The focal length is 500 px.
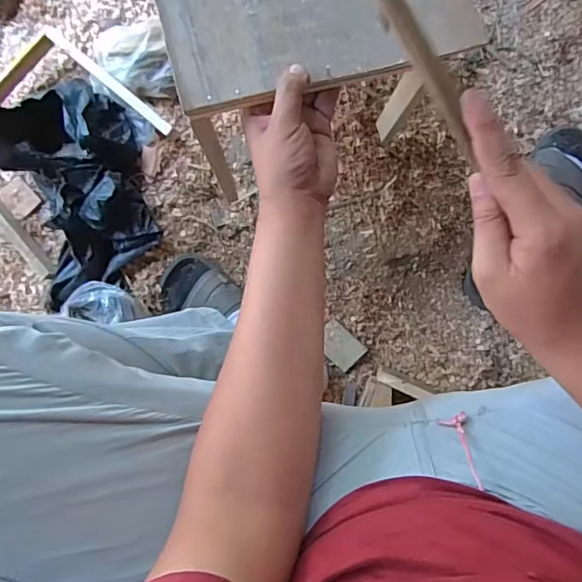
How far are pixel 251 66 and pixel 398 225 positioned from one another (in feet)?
1.24

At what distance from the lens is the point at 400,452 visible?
1.324 ft

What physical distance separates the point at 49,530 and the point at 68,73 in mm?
708

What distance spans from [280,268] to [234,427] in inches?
5.17

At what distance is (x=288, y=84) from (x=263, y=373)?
23.9 centimetres

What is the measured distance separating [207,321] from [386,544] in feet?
1.30

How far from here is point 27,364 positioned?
1.225 ft

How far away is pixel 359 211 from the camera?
29.43 inches

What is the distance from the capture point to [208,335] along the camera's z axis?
0.56m

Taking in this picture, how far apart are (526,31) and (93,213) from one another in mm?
703

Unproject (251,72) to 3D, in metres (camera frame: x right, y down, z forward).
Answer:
(-0.035, -0.194, 0.434)

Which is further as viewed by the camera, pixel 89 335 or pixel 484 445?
pixel 89 335

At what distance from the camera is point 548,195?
0.927ft

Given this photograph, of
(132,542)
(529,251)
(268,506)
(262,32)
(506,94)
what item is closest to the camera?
(529,251)

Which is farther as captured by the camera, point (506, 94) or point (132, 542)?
point (506, 94)

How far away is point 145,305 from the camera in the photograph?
73.9 centimetres

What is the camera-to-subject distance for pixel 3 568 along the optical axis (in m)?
0.35

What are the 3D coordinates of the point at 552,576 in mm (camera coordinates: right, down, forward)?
(137, 149, 257)

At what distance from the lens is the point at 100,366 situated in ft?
1.32

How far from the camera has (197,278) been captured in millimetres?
734

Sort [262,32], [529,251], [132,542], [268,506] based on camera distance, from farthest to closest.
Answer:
[262,32], [132,542], [268,506], [529,251]

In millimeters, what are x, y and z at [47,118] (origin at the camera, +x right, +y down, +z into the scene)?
(-346, -249, 725)

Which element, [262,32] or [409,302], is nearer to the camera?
[262,32]
